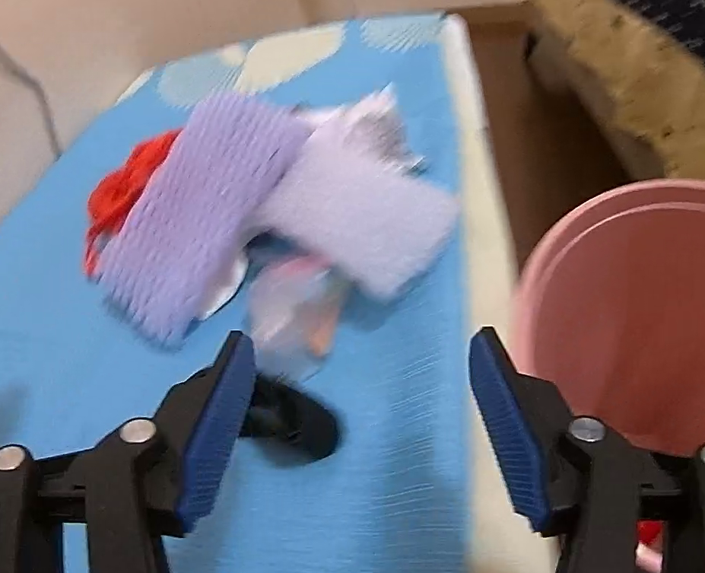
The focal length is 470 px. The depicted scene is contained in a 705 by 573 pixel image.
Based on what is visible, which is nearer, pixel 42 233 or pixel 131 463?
pixel 131 463

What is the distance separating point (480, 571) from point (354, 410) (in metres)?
0.084

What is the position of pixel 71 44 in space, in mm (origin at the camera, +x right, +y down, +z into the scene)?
(-371, -300, 466)

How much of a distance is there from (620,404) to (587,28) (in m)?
0.563

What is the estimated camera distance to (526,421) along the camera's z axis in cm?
8.2

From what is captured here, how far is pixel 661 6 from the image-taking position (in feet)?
1.146

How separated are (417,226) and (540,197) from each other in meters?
0.709

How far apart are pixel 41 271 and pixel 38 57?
302 millimetres

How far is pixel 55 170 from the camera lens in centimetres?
44.4

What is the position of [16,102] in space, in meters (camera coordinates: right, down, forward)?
(-0.383, -0.192, 0.397)

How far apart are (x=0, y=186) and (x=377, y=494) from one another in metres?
0.484

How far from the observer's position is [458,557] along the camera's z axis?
0.429 ft

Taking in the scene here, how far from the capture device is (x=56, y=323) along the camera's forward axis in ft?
0.893

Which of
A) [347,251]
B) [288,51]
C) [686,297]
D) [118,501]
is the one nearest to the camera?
[118,501]

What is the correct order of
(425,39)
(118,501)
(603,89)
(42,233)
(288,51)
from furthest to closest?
(603,89) → (288,51) → (425,39) → (42,233) → (118,501)

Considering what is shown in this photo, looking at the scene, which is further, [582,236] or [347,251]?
[582,236]

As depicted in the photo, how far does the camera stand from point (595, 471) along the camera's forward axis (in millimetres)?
66

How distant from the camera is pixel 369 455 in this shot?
0.173 meters

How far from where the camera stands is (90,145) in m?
0.466

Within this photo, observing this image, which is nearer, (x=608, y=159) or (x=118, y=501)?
(x=118, y=501)

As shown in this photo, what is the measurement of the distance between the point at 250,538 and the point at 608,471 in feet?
0.464

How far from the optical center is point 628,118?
1.547 ft

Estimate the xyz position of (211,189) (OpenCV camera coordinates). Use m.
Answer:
(-0.077, -0.051, 0.243)
